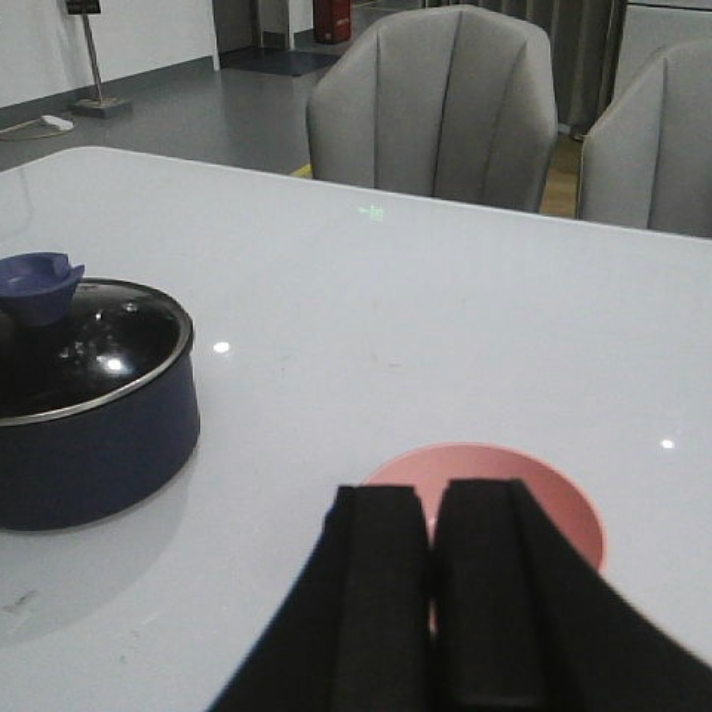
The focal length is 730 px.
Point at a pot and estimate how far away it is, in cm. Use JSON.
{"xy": [70, 401], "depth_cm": 39.7}
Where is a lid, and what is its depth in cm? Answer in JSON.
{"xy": [11, 371], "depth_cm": 41.3}
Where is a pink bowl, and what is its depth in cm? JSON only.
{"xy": [426, 467], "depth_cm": 41.7}
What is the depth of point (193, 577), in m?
0.411
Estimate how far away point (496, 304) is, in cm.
70.4
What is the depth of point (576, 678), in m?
0.069
